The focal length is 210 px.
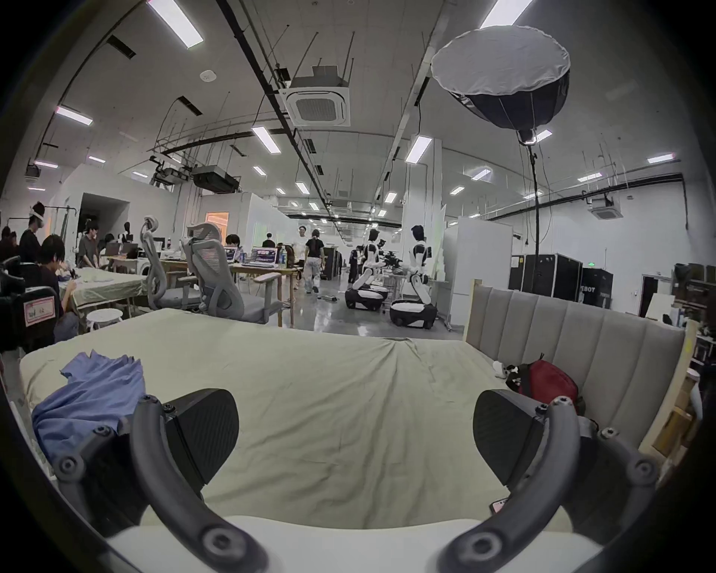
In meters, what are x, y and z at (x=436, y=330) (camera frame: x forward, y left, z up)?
(3.056, -1.202, -0.661)

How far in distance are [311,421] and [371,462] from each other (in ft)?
0.601

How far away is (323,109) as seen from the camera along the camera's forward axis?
99.24 inches

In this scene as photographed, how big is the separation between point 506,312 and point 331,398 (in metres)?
0.836

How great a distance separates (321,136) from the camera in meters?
5.797

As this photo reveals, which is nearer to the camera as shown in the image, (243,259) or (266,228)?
(243,259)

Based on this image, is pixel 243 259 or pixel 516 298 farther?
pixel 243 259

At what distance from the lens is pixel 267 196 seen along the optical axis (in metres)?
7.290

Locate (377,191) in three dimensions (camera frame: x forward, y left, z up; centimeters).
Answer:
(742.7, -74.6, 356.8)

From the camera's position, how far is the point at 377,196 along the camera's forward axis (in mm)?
7546

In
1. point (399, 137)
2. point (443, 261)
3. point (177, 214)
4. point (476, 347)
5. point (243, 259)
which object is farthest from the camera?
point (177, 214)

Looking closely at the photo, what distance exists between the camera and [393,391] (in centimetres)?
62.8

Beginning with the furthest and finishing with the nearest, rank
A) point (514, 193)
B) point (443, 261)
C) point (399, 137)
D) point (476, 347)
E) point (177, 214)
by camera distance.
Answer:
point (514, 193), point (177, 214), point (399, 137), point (443, 261), point (476, 347)

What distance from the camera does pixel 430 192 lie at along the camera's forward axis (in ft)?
18.706

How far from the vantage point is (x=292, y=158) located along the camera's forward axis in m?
6.247

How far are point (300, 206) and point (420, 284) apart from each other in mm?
6450

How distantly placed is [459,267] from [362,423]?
305.1 centimetres

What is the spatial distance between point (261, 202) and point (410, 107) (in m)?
5.753

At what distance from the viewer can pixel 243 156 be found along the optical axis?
6137mm

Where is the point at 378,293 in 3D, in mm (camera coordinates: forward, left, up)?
(4067, -398, -132)

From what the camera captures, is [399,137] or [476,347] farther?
[399,137]

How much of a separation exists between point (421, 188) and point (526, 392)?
6353 millimetres

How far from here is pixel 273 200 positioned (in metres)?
7.470
